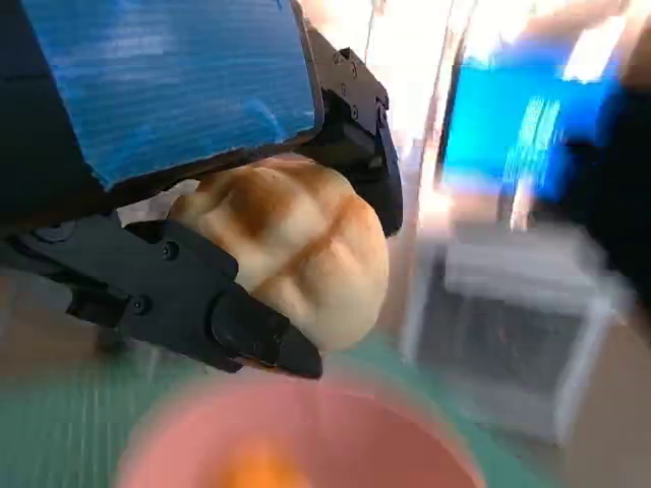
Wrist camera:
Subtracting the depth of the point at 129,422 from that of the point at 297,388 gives -8.0 centimetres.
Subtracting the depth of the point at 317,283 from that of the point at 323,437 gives 15.3 centimetres.
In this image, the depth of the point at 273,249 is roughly 12.0 centimetres.
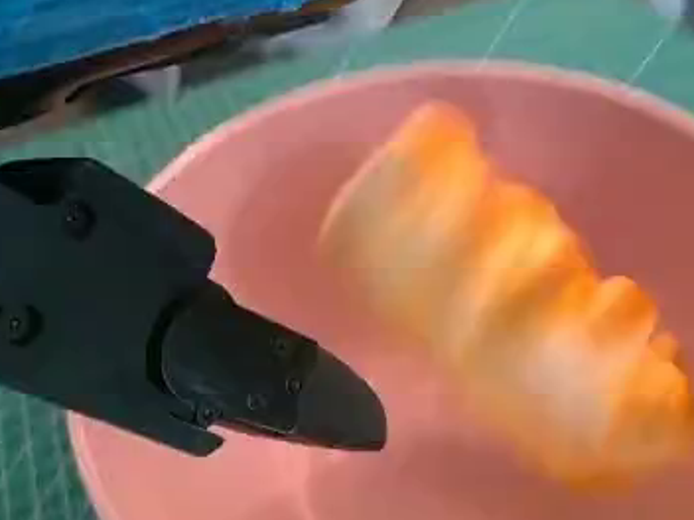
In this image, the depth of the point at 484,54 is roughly 44.0 centimetres.
